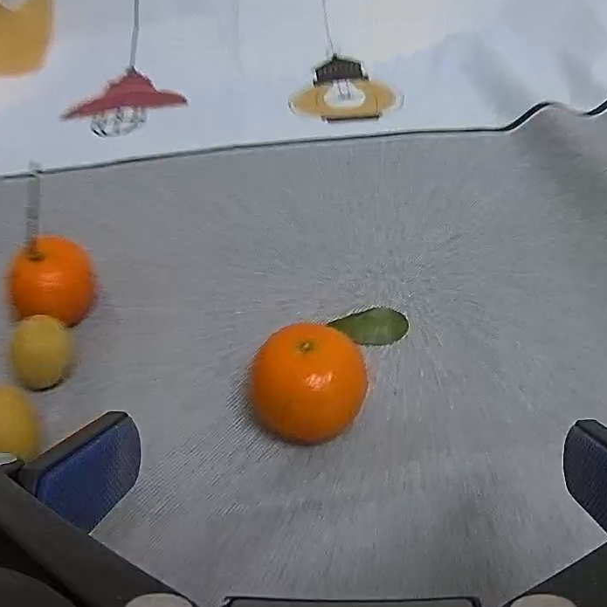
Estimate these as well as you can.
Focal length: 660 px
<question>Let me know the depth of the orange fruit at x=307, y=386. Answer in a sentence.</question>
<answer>From where the picture was taken, the orange fruit at x=307, y=386 is about 20 centimetres away.</answer>
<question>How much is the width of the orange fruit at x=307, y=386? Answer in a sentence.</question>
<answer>The orange fruit at x=307, y=386 measures 4 centimetres across.</answer>
